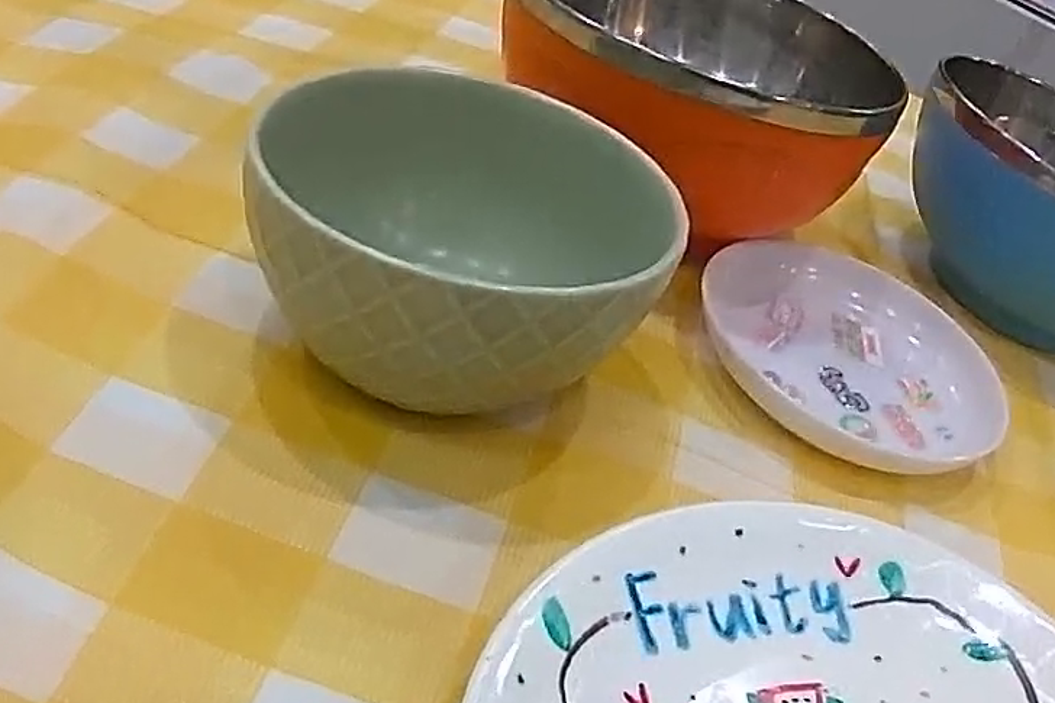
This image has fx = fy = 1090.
To protect a centred gripper from the small white patterned plate seen at (855, 374), on which side should a bumper pad go, left or right?
Answer: right
If the small white patterned plate seen at (855, 374) were pushed a little toward the right edge of the frame, would it get farther from the centre?
Answer: yes
